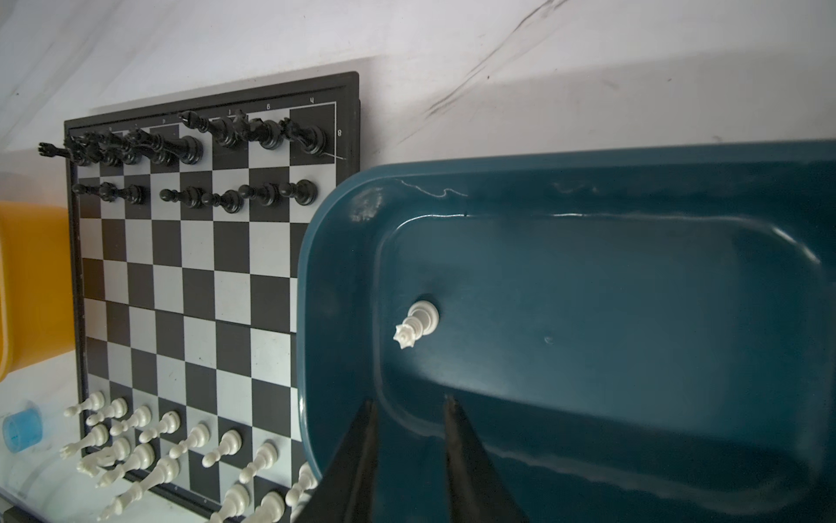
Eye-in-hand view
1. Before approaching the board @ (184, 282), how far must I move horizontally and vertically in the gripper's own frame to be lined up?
Left: 17.7 centimetres, then down: 4.2 centimetres.
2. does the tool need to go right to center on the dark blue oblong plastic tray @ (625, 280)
Yes.
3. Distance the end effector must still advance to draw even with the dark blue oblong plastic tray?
6.6 centimetres.
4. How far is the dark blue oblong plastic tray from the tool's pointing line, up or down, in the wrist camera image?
Up: 0.5 centimetres.
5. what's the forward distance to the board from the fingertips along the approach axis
14.0 centimetres.
